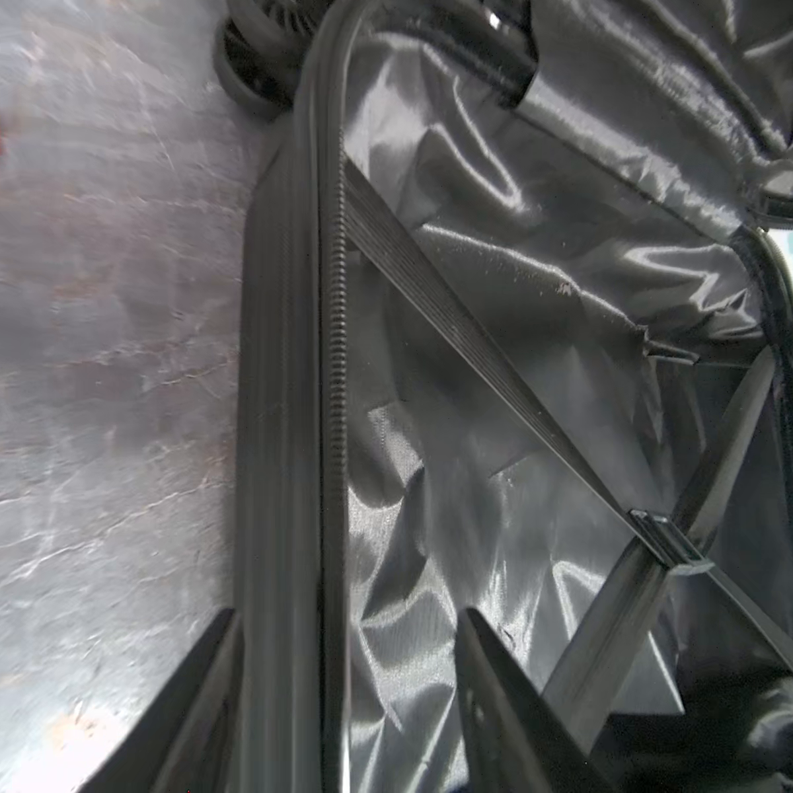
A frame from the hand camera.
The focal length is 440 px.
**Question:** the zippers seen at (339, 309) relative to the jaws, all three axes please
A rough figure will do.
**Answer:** Left 1 millimetre, up 55 millimetres, forward 41 millimetres.

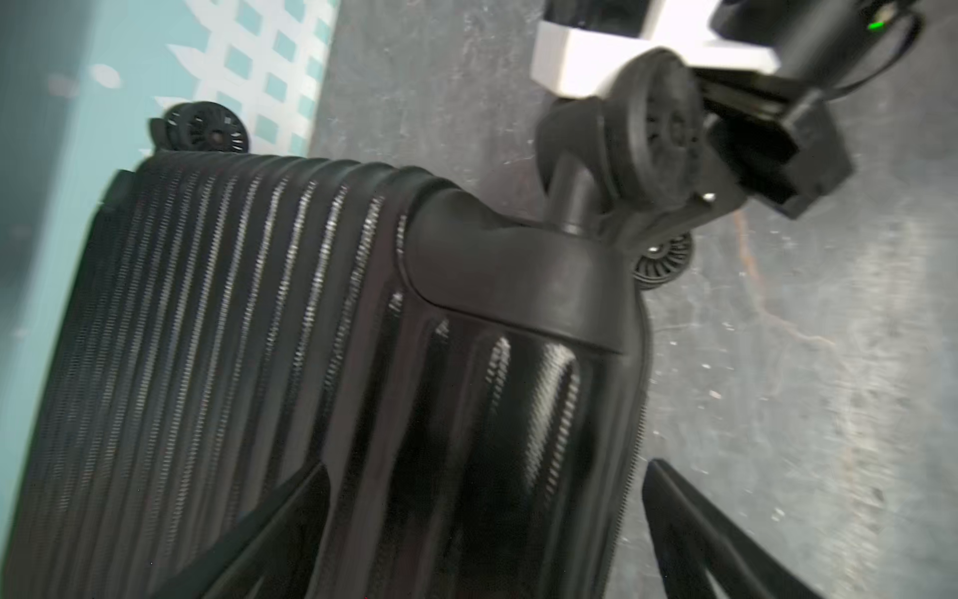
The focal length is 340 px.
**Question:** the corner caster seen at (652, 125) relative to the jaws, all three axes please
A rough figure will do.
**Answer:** Right 55 millimetres, up 84 millimetres, forward 58 millimetres.

